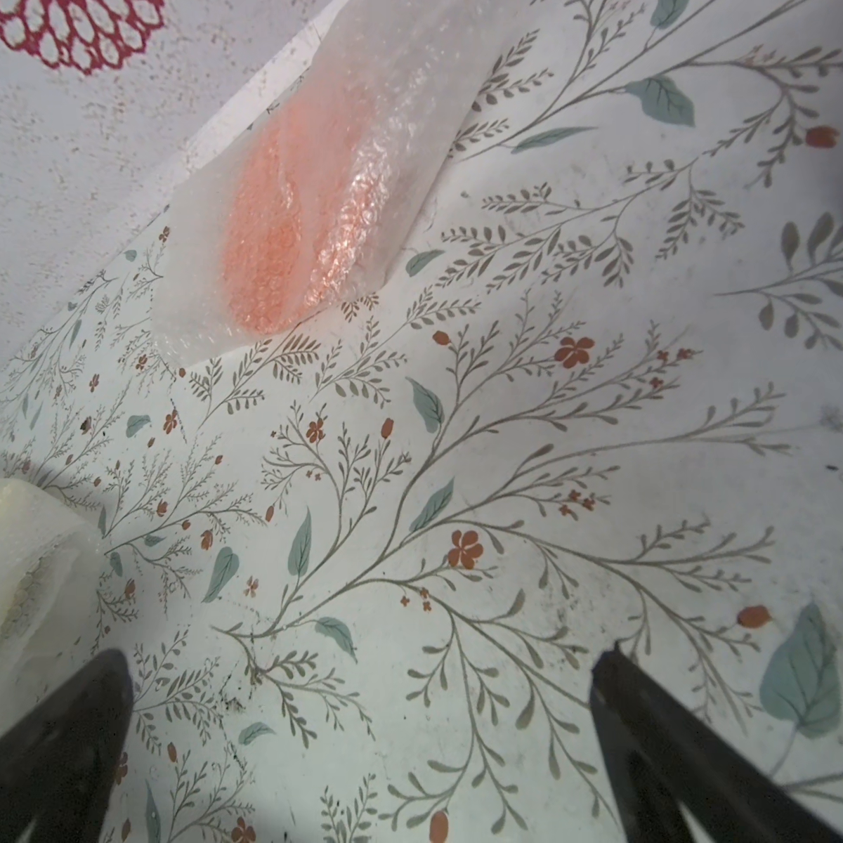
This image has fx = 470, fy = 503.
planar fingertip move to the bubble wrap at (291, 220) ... 4.4 centimeters left; 5.9 centimeters up.
